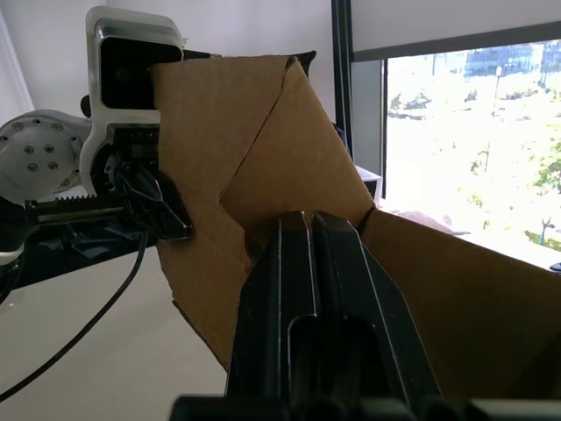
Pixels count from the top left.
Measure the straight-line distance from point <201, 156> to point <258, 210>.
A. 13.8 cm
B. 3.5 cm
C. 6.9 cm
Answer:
B.
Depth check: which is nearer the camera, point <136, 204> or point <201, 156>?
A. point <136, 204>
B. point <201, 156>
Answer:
B.
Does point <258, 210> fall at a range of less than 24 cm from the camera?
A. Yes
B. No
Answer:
A.
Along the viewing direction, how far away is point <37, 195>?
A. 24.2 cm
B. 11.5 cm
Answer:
A.
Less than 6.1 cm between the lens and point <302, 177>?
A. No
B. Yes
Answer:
A.
